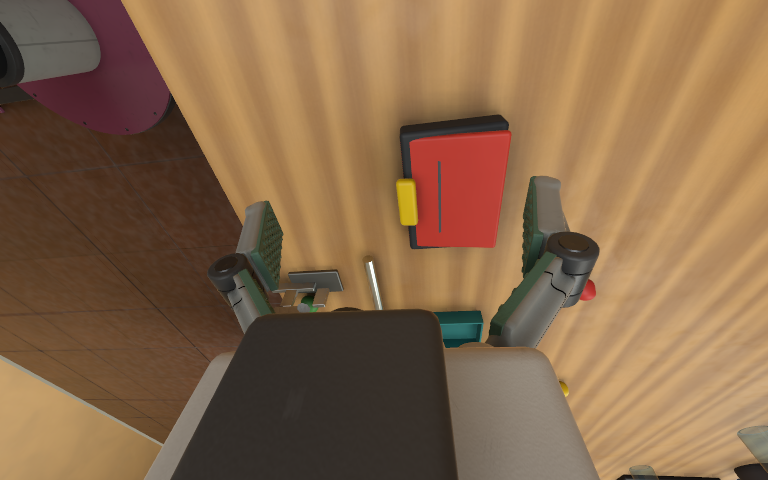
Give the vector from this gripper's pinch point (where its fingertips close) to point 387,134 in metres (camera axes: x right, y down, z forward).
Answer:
(-0.002, -0.080, 0.104)

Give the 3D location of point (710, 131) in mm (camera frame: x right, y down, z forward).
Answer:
(285, -95, 244)

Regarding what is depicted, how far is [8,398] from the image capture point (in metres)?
2.37

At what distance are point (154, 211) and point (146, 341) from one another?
131.4 centimetres

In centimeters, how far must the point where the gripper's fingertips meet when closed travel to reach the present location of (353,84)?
14.2

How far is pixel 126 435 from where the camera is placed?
326.8 cm

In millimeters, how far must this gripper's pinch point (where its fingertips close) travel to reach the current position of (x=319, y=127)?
150

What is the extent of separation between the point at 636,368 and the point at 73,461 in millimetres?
4637

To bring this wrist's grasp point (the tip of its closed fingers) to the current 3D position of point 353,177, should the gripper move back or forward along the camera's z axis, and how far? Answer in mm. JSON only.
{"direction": "forward", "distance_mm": 133}

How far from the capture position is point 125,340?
2.03 m

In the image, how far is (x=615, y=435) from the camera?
2.202 ft

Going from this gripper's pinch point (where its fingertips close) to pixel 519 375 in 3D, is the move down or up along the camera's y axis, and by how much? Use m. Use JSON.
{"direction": "down", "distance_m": 0.044}

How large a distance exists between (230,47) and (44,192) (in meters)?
1.74

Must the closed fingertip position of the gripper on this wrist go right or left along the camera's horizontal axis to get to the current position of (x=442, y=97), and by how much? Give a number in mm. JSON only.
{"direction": "right", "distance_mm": 44}

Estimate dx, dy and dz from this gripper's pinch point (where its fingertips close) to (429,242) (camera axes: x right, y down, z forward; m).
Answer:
(0.044, 0.021, 0.146)

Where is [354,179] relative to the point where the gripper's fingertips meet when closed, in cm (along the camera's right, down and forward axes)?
(-3.7, -4.5, 13.5)

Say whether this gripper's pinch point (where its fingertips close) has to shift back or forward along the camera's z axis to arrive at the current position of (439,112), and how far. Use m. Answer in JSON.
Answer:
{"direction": "forward", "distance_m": 0.090}

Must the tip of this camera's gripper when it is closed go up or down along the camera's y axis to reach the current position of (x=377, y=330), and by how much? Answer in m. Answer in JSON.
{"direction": "down", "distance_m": 0.032}

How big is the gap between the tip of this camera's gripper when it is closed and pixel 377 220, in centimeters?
16.6

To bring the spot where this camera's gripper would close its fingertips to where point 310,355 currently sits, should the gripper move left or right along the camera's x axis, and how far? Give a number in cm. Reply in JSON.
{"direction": "left", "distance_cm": 1.6}
